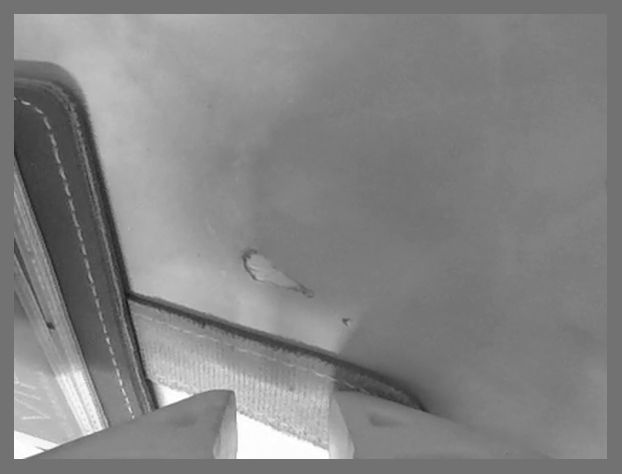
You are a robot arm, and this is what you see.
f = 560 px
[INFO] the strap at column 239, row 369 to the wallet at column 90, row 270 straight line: 3.2 centimeters
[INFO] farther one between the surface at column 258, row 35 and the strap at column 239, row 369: The strap at column 239, row 369
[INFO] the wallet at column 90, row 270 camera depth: 9.6 centimeters
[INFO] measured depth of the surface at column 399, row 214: 7.3 centimeters
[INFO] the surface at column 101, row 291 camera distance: 9.8 centimeters
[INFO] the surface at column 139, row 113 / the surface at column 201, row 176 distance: 1.3 centimeters
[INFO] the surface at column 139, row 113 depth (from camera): 7.9 centimeters
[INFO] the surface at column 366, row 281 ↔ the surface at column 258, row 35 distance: 3.7 centimeters
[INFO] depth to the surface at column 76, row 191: 8.7 centimeters
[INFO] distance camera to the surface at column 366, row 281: 8.1 centimeters
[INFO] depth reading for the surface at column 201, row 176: 8.1 centimeters
